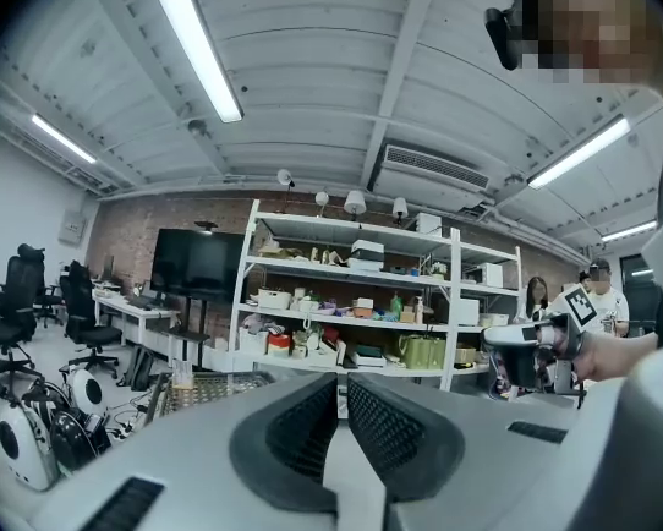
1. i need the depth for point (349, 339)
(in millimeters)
2064
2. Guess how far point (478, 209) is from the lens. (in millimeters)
2253
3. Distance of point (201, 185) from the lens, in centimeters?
235.4
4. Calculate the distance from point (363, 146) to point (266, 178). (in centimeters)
133.7
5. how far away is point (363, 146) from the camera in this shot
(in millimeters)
1956
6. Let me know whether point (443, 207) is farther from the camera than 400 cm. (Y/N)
N
